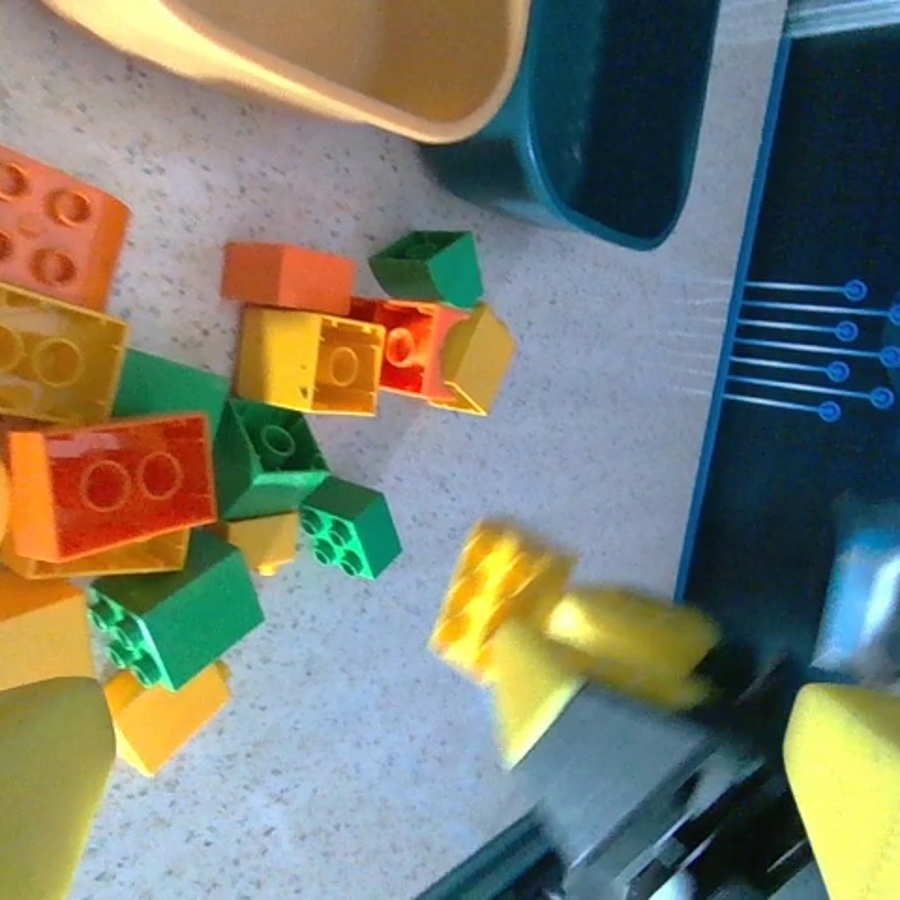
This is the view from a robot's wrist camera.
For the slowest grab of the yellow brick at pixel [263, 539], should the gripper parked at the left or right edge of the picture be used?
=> right
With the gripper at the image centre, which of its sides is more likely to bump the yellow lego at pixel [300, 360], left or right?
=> left
